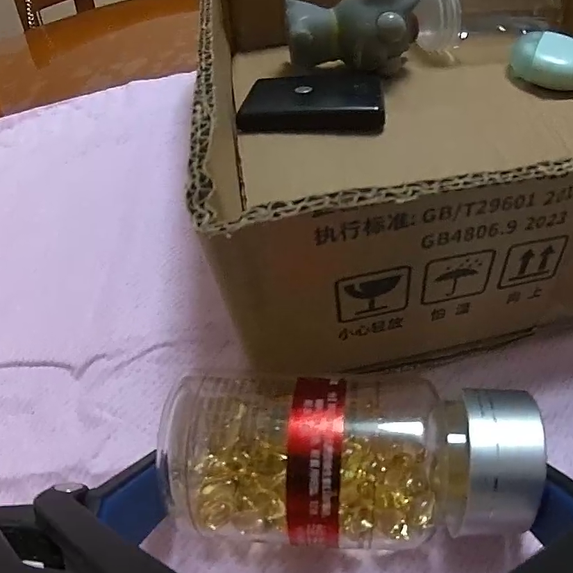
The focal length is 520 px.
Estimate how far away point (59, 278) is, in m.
0.199
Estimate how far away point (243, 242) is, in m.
0.108
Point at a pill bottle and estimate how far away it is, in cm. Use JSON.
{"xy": [351, 462], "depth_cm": 11.0}
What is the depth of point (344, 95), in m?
0.222
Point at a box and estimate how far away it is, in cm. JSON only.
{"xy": [490, 254], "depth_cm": 13.2}
